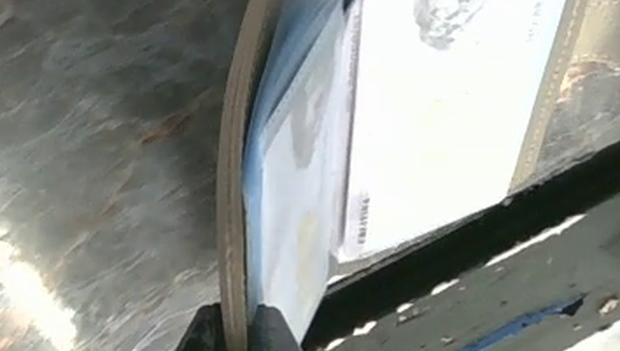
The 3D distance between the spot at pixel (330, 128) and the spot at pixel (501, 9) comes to 1.9 inches.
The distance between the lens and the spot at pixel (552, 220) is 11.4 inches.
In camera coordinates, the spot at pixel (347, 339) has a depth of 10.8 inches.
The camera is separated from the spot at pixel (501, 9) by 7.2 inches.
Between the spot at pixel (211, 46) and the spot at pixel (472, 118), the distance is 3.1 inches.
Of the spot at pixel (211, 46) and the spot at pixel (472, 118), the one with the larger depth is the spot at pixel (472, 118).
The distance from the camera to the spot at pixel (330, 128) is 6.9 inches.
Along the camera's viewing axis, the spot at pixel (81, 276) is 7.4 inches out.
